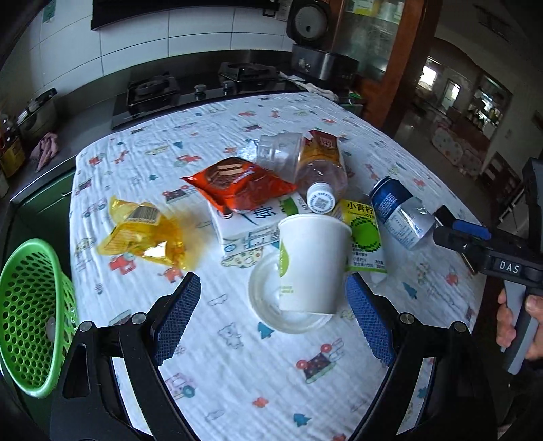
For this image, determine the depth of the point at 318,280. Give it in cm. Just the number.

16.4

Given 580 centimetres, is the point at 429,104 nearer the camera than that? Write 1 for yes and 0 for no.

1

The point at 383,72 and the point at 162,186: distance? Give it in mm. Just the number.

1154

